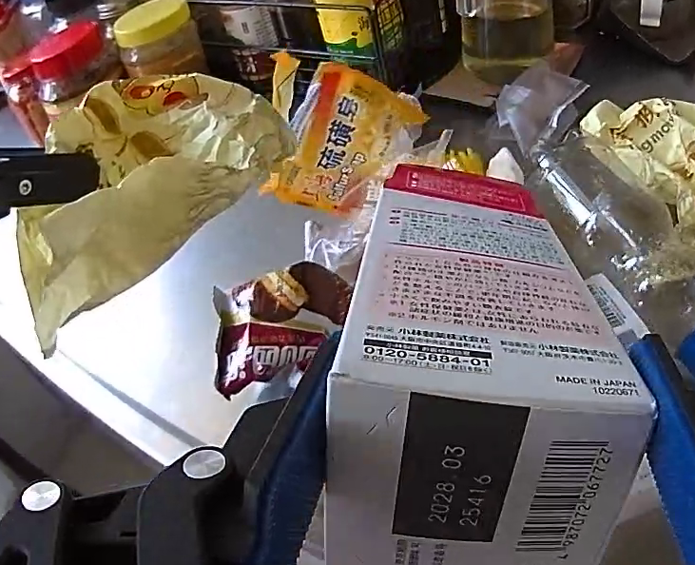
1. Hey, which is nearer the camera, the spot at <592, 477> or the spot at <692, 99>?
The spot at <592, 477>.
2. How far off is the spot at <692, 99> from the spot at <592, 477>?
16.6 inches.
3. How far away from the viewer does the spot at <202, 36> sit?
19.8 inches.
